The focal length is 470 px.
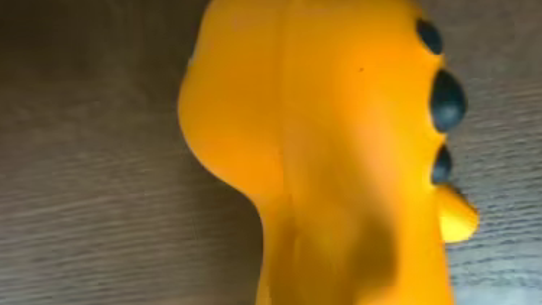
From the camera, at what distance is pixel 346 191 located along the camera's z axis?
9.3cm

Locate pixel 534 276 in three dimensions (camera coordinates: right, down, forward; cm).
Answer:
(10.3, 4.9, 17.0)

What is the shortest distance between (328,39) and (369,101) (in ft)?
0.049

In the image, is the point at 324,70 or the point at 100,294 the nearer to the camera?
the point at 324,70

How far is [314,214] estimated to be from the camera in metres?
0.095

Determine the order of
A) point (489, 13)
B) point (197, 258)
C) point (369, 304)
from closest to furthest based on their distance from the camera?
point (369, 304) < point (489, 13) < point (197, 258)

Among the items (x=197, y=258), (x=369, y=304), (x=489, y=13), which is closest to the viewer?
(x=369, y=304)

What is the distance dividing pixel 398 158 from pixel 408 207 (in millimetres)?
11

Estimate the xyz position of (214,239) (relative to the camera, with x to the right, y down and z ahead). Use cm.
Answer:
(-2.0, 3.1, 17.0)

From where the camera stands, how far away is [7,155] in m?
0.166

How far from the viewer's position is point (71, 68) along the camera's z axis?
0.523 ft

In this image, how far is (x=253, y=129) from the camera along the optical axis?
0.327 ft

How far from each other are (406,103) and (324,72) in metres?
0.018

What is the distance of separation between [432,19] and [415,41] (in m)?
0.064

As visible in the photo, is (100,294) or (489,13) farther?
(100,294)

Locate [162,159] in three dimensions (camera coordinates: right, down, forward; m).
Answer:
(-0.036, 0.003, 0.165)

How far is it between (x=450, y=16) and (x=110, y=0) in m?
0.109

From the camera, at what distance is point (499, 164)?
0.162 meters

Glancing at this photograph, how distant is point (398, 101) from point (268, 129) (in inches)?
1.08

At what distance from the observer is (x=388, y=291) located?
0.092 metres

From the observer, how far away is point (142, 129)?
6.40 inches

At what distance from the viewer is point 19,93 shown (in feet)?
0.530
